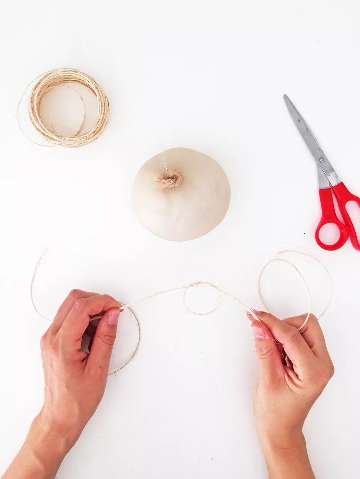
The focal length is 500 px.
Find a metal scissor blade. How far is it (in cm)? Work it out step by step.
Position in the image: (312, 143)
Edge pixels: (284, 95), (335, 185)
Span in pixels = sqrt((335 - 284)**2 + (185 - 95)**2) = 103 px
True span ~ 12.1 cm
Depth = focal length * true span / span in pixels = 500 * 12.1 / 103 = 58.7 cm
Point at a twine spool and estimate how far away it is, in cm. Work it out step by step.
Position in the image: (61, 81)
Edge pixels: (31, 83), (103, 130)
Span in pixels = sqrt((103 - 31)**2 + (130 - 83)**2) = 86 px
True span ~ 9.9 cm
Depth = focal length * true span / span in pixels = 500 * 9.9 / 86 = 57.6 cm
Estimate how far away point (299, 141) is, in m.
0.586
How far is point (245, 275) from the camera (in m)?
0.577
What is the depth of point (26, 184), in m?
0.581
